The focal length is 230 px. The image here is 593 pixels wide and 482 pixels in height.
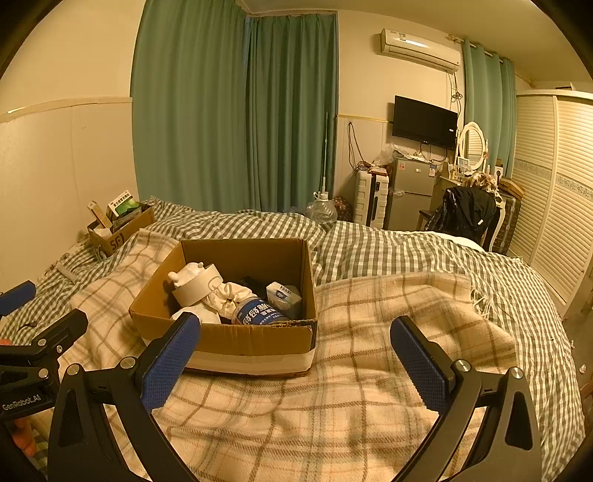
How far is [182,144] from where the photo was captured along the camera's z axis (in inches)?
46.09

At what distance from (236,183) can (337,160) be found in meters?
1.054

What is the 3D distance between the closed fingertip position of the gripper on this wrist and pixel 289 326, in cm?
9.2

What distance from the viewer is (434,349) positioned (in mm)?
70

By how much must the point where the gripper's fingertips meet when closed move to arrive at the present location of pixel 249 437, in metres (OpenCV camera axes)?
(-0.046, 0.142, 0.029)

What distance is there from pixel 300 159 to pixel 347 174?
52.2 cm

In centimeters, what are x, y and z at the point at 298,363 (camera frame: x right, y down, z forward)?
(0.2, 13.4, 24.3)

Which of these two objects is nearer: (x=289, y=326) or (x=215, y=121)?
(x=289, y=326)

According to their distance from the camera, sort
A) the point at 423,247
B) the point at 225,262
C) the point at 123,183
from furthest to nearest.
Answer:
1. the point at 123,183
2. the point at 423,247
3. the point at 225,262

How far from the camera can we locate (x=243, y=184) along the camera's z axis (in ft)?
7.587

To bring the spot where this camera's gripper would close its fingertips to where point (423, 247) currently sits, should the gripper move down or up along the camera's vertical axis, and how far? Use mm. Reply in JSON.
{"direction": "up", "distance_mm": 38}

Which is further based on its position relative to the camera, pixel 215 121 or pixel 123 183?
pixel 215 121

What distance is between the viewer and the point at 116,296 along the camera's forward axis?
0.942 ft

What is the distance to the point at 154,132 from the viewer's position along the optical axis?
89.9cm

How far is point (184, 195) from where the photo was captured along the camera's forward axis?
1.298 m

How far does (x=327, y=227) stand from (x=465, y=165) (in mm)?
2194

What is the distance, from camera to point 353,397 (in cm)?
19.8

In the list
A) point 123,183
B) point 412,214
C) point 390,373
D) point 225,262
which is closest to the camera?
point 390,373

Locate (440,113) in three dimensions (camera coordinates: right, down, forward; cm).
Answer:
(149.5, -140.3, 171.2)

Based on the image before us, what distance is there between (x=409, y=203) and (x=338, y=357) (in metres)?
1.965

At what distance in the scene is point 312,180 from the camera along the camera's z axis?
7.879 ft

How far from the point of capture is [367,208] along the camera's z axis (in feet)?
6.395

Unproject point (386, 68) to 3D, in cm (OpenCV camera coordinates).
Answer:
(92.1, -184.9, 167.3)

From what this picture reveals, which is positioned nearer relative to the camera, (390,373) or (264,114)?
(390,373)

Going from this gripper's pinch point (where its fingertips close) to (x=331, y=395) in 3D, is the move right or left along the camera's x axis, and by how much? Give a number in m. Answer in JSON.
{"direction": "right", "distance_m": 0.036}

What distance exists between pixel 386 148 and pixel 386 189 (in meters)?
0.484

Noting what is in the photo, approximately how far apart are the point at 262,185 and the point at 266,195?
0.122m
